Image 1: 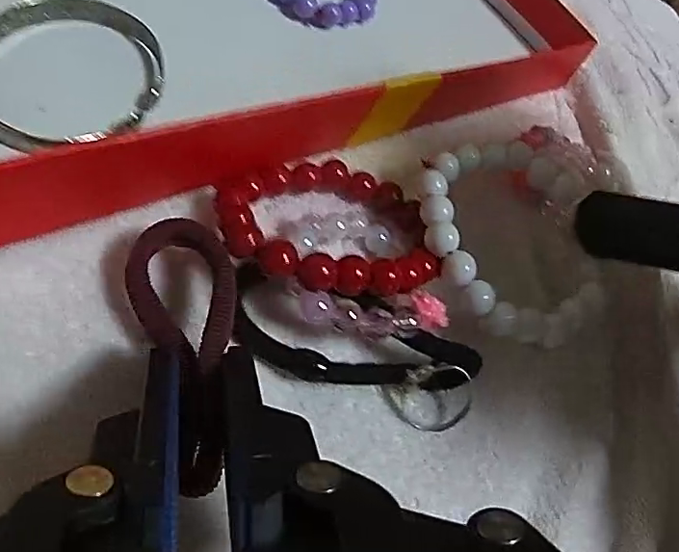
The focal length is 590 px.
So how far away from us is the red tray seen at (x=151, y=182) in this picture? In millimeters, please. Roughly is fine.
141 millimetres or so.
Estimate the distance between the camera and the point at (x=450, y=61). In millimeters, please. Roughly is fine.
Depth: 233 millimetres.
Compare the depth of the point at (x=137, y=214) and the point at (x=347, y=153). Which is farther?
The point at (x=347, y=153) is further away.
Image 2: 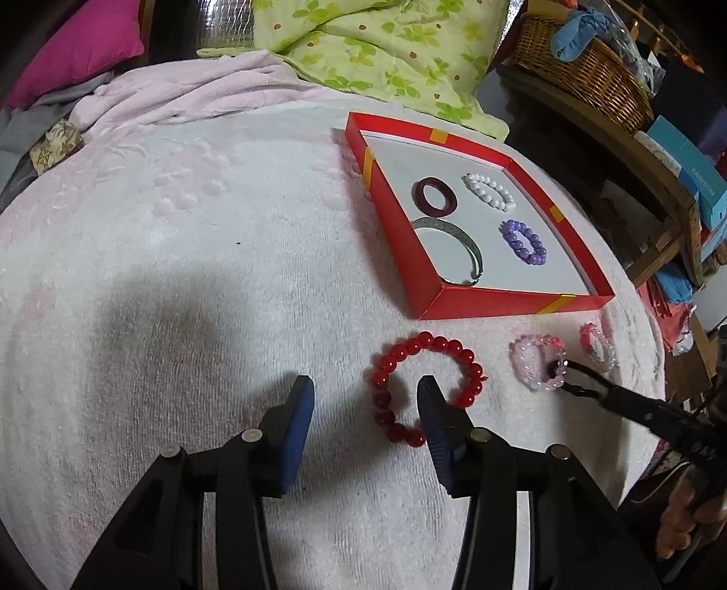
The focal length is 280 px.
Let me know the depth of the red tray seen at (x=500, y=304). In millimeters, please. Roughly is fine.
Around 161 millimetres.
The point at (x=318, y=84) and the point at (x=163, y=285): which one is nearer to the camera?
Going with the point at (x=163, y=285).
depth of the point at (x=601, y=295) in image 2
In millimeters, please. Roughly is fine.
The depth is 236 millimetres.
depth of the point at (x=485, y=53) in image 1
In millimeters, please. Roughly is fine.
That's 249 millimetres.
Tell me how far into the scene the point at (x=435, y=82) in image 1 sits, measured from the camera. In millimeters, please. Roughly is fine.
I'd estimate 179 millimetres.
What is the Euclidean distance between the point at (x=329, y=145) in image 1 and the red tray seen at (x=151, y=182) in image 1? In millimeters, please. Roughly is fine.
About 59 millimetres apart.
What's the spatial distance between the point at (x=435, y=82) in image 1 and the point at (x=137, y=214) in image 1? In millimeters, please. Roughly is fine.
Just about 100 millimetres.
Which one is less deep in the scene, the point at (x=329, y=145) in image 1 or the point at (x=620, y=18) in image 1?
the point at (x=329, y=145) in image 1
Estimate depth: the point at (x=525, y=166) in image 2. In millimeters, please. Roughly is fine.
Roughly 491 millimetres.
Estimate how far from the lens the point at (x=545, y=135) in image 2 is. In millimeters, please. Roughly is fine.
813 millimetres.
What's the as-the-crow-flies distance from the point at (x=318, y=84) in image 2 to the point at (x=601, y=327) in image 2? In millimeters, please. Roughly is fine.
658 millimetres
